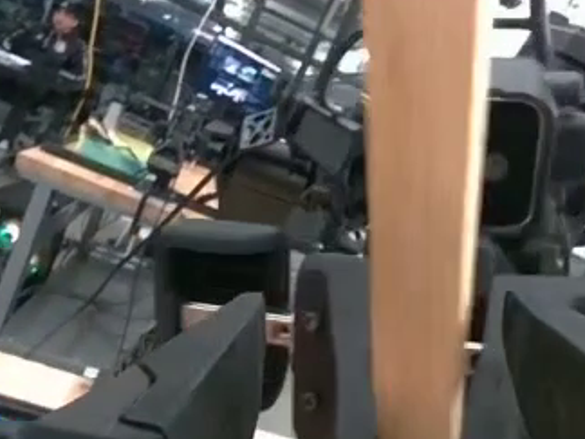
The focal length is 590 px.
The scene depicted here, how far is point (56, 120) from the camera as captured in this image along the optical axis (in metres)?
4.116

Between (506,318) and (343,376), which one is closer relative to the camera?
(506,318)

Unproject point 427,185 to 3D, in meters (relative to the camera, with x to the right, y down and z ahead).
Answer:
(0.022, -0.006, 0.093)

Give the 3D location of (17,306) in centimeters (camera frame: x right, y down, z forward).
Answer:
(-105.1, 33.3, 232.3)

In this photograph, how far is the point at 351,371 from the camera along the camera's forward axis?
0.128 metres

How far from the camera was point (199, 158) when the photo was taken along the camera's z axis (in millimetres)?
2266

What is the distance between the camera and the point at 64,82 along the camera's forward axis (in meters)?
4.056

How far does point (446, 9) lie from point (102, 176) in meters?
1.925

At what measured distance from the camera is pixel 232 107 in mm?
3408

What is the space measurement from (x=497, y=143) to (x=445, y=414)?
93 millimetres

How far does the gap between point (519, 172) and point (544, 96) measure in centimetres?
2.3

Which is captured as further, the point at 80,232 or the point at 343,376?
the point at 80,232

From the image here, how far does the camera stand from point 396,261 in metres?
0.099

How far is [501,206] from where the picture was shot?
0.176m

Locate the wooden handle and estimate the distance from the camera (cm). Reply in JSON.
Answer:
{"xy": [425, 340], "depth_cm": 10.0}

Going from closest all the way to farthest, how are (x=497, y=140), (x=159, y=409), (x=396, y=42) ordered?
(x=159, y=409) < (x=396, y=42) < (x=497, y=140)

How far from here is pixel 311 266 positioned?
16.1 centimetres

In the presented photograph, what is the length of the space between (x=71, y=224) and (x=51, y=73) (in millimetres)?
1593
